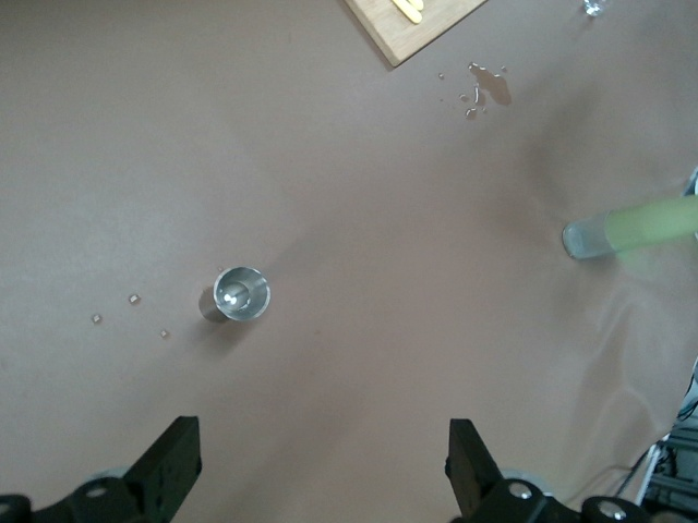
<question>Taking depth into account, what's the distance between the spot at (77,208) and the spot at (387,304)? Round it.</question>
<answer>0.37 meters.</answer>
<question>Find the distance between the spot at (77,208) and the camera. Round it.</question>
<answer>0.42 meters.</answer>
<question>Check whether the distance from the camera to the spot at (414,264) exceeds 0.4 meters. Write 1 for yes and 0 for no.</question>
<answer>1</answer>
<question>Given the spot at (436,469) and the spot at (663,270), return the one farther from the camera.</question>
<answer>The spot at (663,270).</answer>
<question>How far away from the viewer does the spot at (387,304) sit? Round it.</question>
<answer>0.57 meters.</answer>
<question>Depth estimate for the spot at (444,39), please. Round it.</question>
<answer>0.71 meters.</answer>
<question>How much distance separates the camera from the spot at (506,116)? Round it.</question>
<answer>0.75 meters.</answer>
